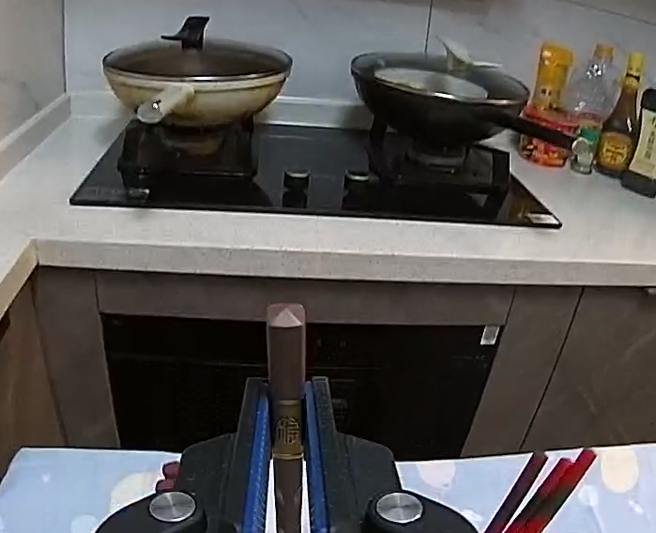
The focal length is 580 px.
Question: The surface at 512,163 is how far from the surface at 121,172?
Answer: 76.2 centimetres

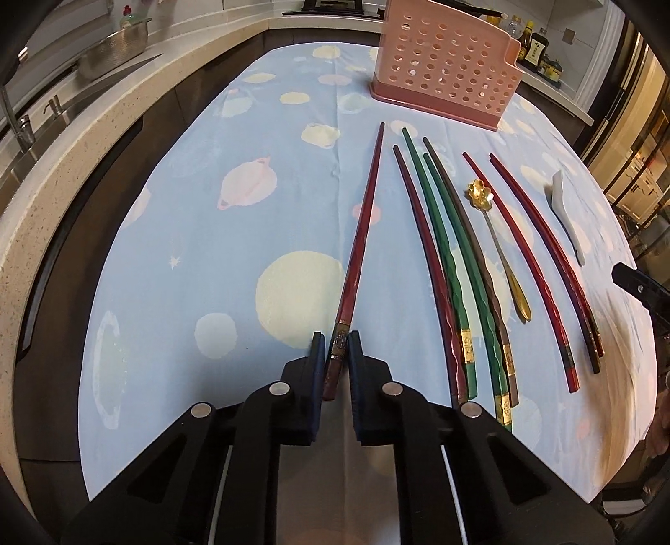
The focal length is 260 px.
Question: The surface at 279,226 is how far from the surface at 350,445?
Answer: 12.9 centimetres

